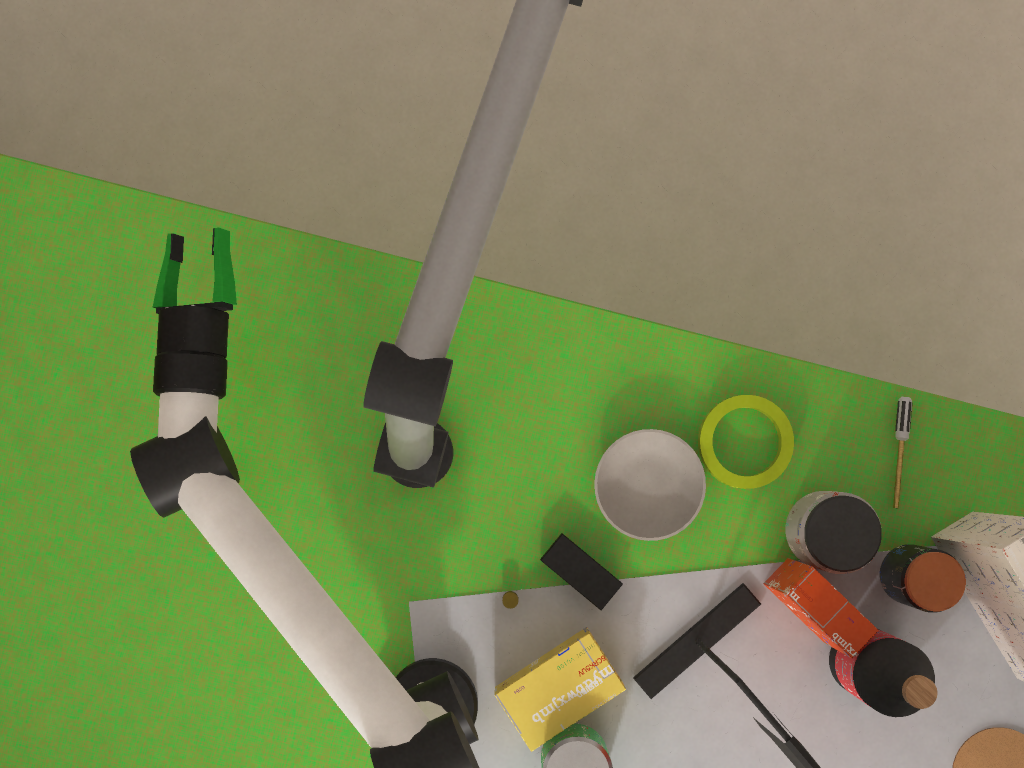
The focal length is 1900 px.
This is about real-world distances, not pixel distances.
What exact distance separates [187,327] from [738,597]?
670 mm

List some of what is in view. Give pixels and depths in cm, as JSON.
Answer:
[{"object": "box", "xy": [559, 689], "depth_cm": 202.1}]

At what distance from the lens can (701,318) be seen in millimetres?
2747

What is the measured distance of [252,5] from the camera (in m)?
2.77

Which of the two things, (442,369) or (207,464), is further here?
(207,464)

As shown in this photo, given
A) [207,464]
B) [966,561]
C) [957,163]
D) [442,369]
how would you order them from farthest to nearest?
[957,163]
[966,561]
[207,464]
[442,369]

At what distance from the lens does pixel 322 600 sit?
1821mm

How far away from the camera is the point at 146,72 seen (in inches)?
108.82

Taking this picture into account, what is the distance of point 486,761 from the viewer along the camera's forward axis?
2.09 m

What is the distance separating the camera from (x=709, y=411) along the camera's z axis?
2110mm

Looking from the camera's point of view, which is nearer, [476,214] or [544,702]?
[476,214]

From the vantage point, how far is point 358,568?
82.88 inches

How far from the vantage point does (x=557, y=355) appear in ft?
6.94

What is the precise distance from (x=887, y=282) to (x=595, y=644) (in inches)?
37.58

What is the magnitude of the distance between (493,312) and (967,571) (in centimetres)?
58.3

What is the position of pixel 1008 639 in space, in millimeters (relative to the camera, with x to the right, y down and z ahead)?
(525, 270, 2015)

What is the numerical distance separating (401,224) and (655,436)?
2.598 ft

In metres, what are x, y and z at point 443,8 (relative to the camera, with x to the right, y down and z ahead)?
(-0.100, -0.545, 2.767)
